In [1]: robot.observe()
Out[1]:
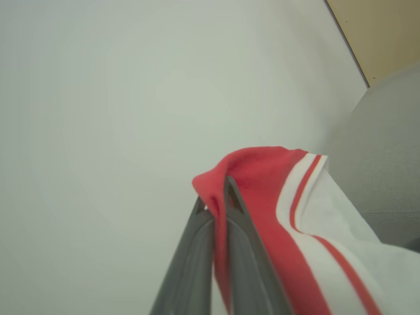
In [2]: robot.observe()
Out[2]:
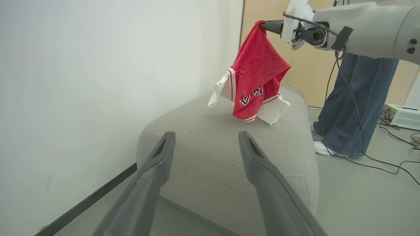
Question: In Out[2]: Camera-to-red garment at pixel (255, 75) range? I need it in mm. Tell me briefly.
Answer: Close to 417mm.

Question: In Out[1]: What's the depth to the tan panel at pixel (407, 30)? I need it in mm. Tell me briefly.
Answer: Around 911mm.

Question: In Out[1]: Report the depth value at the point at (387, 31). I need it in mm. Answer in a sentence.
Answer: I'd estimate 959mm.

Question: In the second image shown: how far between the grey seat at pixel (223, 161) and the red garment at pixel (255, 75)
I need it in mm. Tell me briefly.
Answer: roughly 233mm

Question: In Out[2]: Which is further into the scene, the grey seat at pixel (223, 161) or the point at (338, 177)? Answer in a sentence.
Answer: The point at (338, 177) sits farther back.

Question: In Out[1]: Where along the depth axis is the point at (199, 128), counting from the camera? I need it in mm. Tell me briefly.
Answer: Roughly 683mm.

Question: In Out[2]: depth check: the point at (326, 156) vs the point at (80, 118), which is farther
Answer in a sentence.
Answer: The point at (326, 156) is farther.

